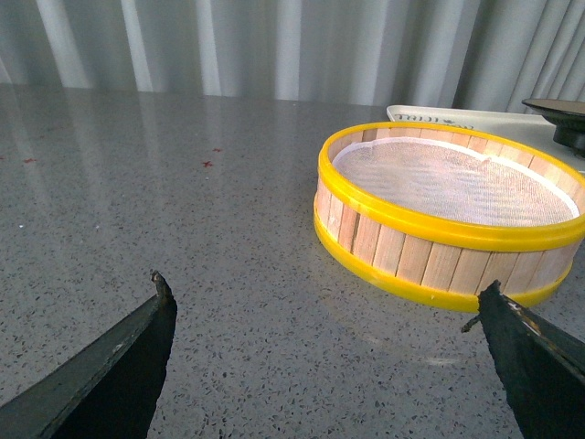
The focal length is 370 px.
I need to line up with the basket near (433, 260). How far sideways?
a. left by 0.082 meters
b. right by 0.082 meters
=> b.
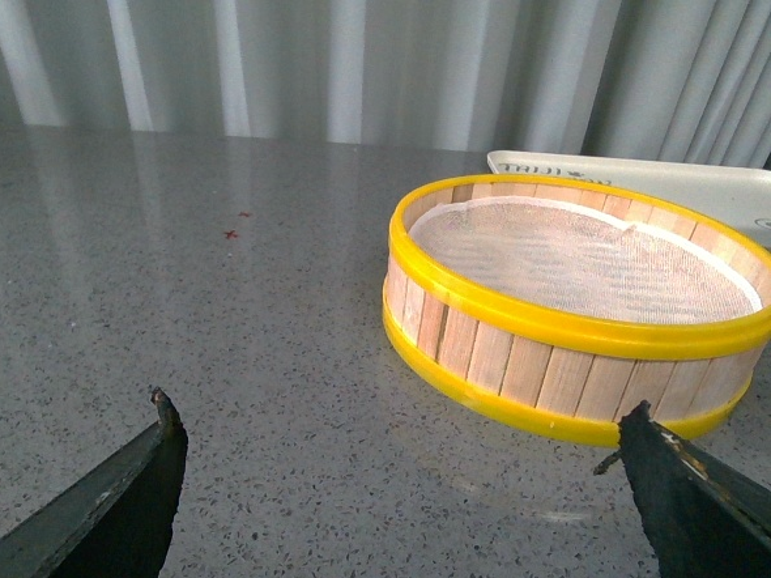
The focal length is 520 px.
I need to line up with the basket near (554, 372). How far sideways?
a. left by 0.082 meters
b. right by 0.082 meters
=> b.
